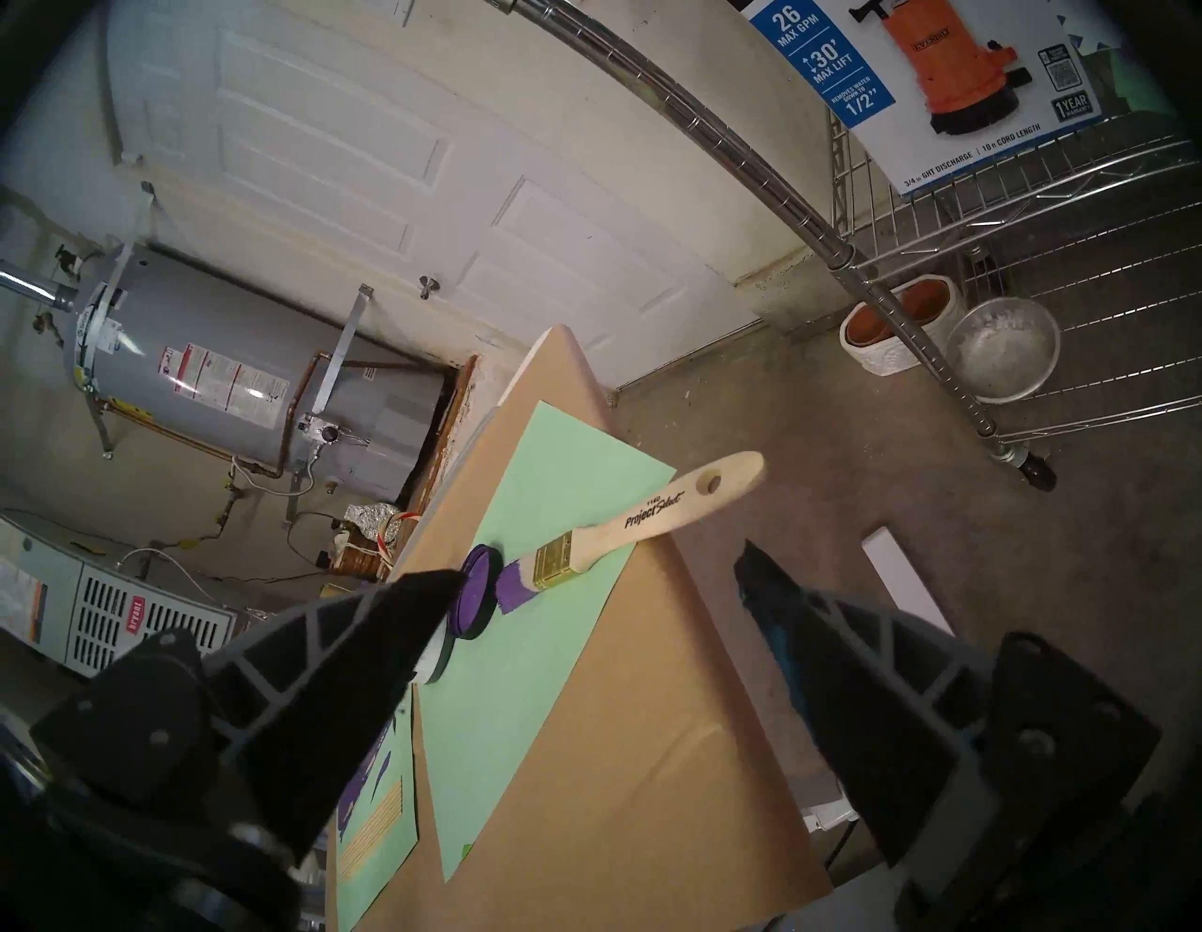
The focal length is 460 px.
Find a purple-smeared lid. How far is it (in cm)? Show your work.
Pixel: (473, 609)
Edges: (465, 639), (489, 546)
Size in pixels = sqrt((489 - 465)**2 + (639 - 546)**2) = 96 px
True size ~ 6.9 cm
Depth = focal length * true size / size in pixels = 460 * 6.9 / 96 = 33.1 cm
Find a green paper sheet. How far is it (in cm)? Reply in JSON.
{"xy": [569, 477], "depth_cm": 29.8}
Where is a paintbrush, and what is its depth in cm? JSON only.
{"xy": [711, 486], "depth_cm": 18.1}
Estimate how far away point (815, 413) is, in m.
1.067
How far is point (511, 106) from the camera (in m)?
0.838
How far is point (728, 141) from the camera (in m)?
0.324
